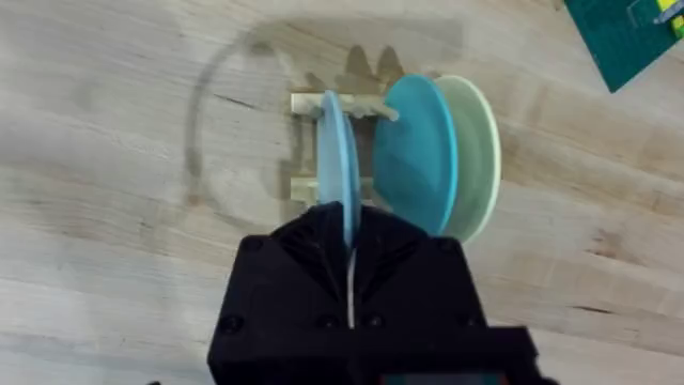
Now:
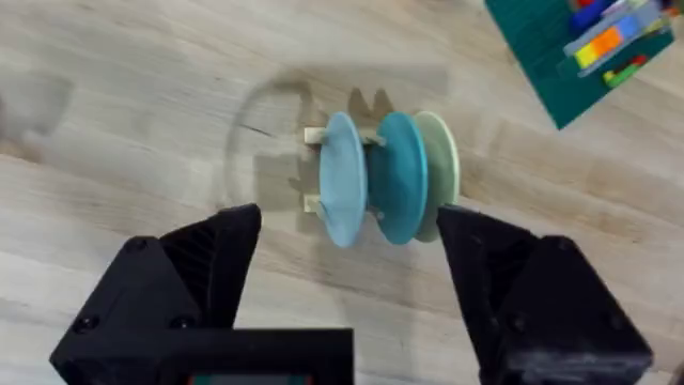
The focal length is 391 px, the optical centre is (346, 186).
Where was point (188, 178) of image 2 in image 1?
[152, 165]
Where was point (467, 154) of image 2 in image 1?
[500, 126]
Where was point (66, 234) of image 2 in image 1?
[2, 240]
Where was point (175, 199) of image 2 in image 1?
[138, 192]
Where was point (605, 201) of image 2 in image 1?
[660, 178]
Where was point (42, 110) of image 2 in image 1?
out of view
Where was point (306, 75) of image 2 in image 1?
[296, 28]
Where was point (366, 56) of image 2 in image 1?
[373, 0]
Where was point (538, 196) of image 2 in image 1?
[582, 174]
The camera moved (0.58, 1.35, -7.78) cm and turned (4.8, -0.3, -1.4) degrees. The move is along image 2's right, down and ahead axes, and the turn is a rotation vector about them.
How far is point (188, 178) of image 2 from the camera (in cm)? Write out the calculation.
Same point in image 1: (152, 165)
Lens distortion: small
Corrected for the turn = (152, 165) rotated by (-4.8, 0.3, 1.4) degrees = (155, 193)
Shift in x = 155 - 188 = -33 px
Pixels from centre = 155 - 346 = -191 px
Depth = (focal length · move right - pixels from centre · move ahead) / shift = (391 · 0.58 - (-191) · (-7.78)) / (-33) = (226.78 - 1485.98) / (-33) = -1259.2 / (-33) = 38.2 cm
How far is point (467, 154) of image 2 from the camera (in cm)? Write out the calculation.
Same point in image 1: (500, 126)
Lens distortion: small
Corrected for the turn = (500, 126) rotated by (-4.8, 0.3, 1.4) degrees = (502, 163)
Shift in x = 502 - 467 = 35 px
Pixels from centre = 502 - 346 = 156 px
Depth = (focal length · move right - pixels from centre · move ahead) / shift = (391 · 0.58 - 156 · (-7.78)) / 35 = (226.78 - (-1213.68)) / 35 = 1440.46 / 35 = 41.2 cm
